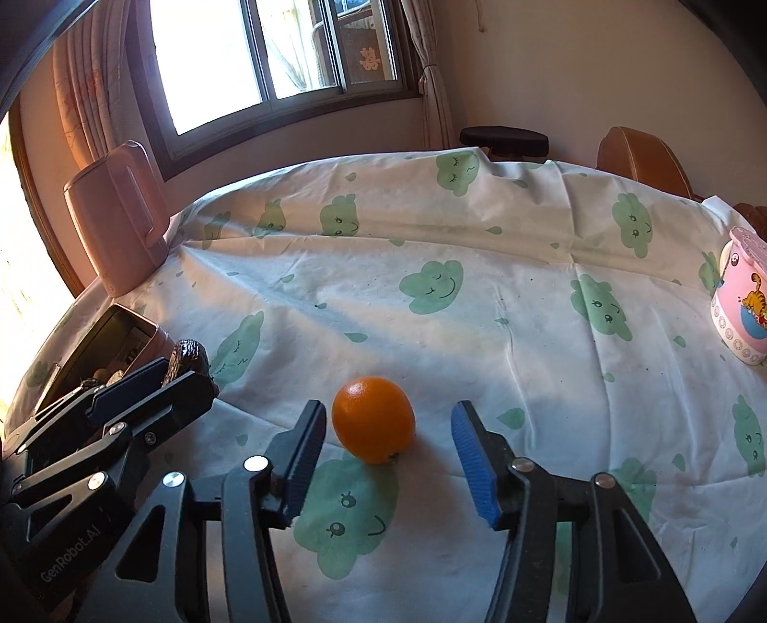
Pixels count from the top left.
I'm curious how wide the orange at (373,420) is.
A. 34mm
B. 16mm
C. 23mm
A.
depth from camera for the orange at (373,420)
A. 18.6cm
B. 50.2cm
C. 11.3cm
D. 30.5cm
C.
